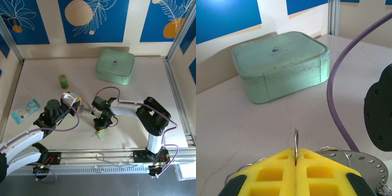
Measure the point at <278, 70> to the perforated silver disc at <363, 161>, straight line. Give it in cm. Digits only. Answer: 30.8
Report the depth value at the perforated silver disc at <363, 161>. Give it in cm. Digits only. Answer: 11.8
How far is the point at <278, 70> from me, looking through this camera in cm? Digits only. Answer: 39.0
Find the distance between the point at <317, 77> and the camera. Give it in cm. Digits only. Answer: 45.1
